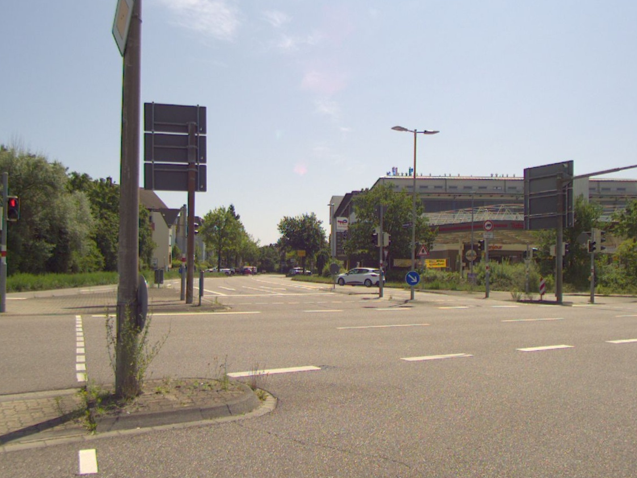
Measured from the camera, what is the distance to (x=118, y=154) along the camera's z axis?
5694mm

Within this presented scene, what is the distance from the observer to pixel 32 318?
39.2 feet

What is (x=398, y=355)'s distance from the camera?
29.4 feet

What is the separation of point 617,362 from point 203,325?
7.60m

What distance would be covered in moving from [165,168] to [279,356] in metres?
12.6

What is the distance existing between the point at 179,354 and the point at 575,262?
4507cm

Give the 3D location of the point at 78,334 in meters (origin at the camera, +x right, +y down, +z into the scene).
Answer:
(-4.35, 1.65, 9.75)

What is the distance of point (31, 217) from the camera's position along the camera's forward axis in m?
41.0

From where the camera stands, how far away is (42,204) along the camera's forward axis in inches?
1574

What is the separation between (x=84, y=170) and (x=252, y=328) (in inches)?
2451

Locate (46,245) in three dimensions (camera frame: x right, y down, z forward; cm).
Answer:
(-2183, 49, 4327)

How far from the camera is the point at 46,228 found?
42334 millimetres

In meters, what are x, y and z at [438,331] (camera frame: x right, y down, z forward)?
(2.61, 1.95, 12.47)

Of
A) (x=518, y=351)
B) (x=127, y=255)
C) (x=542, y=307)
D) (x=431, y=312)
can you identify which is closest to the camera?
(x=127, y=255)

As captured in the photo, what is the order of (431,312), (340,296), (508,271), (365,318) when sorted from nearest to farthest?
(365,318), (431,312), (340,296), (508,271)

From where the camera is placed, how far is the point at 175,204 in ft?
69.5

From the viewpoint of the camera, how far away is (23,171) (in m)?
38.2

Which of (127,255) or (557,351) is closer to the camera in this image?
(127,255)

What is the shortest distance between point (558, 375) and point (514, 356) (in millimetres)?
1614

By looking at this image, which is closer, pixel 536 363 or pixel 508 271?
pixel 536 363

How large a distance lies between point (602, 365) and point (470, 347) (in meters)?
2.05

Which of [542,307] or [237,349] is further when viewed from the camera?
[542,307]

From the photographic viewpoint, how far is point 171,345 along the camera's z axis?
9.03m
